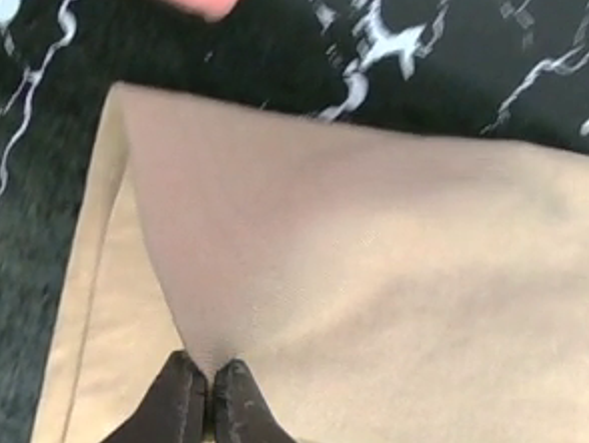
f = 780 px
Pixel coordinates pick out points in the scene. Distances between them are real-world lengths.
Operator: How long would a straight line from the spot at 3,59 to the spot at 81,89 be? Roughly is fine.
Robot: around 1 inch
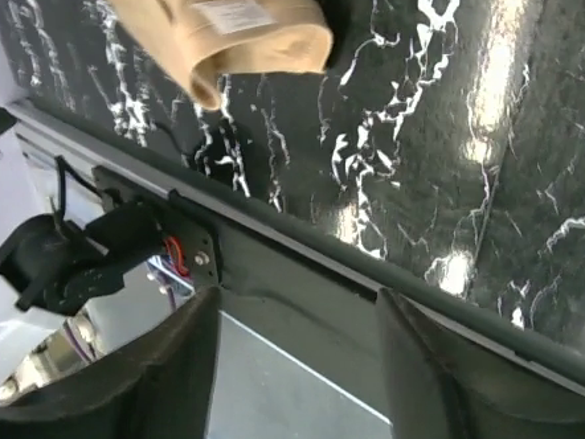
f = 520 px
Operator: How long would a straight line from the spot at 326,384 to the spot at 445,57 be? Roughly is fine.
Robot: around 13 inches
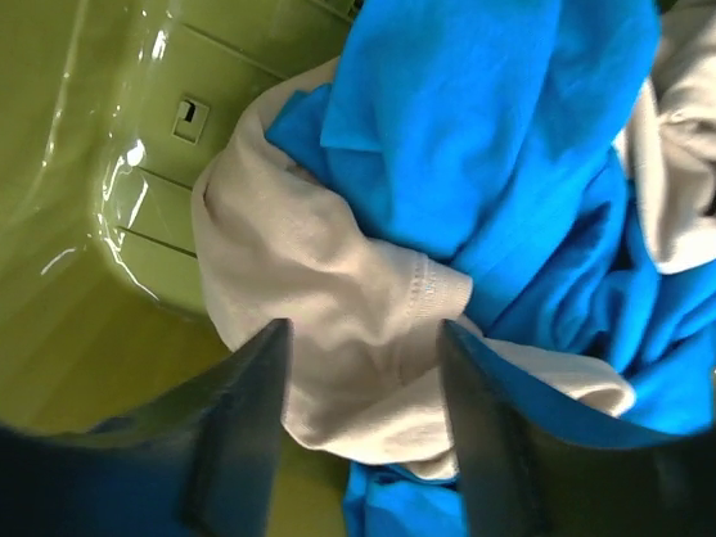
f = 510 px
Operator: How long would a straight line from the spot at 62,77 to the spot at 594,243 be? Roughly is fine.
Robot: around 7 inches
